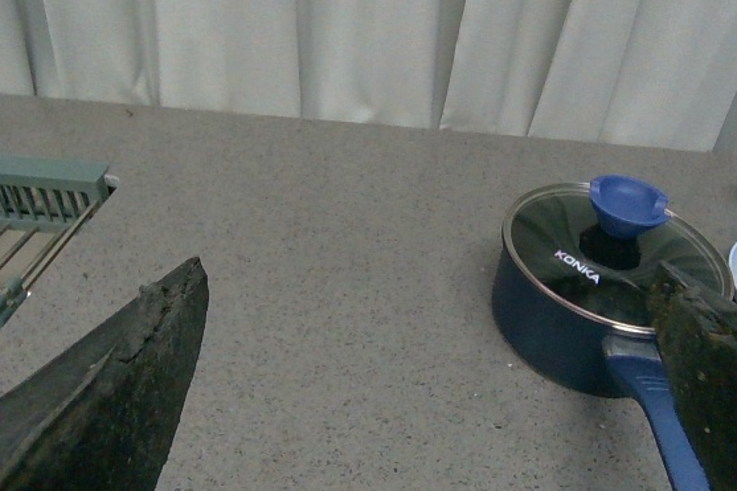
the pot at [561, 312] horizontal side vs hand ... right
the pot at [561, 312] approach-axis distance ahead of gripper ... 192mm
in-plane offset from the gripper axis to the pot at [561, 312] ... right 120mm / down 195mm
